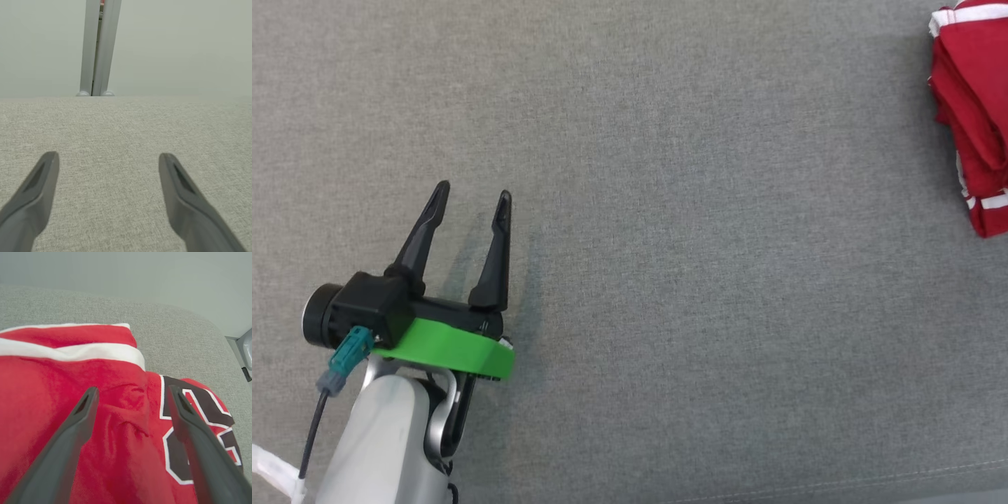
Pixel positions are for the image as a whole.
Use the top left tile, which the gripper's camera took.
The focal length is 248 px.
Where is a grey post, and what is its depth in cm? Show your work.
Location: (105, 33)
Opposite edges: (83, 32), (115, 35)
Size in the image = √((115 - 83)² + (35 - 32)²) = 32 px
Real size ≈ 7.7 cm
Distance = focal length · real size / size in the image = 248 · 7.7 / 32 = 59.7 cm
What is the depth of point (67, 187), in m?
0.191
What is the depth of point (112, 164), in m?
0.219
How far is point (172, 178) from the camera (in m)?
0.092
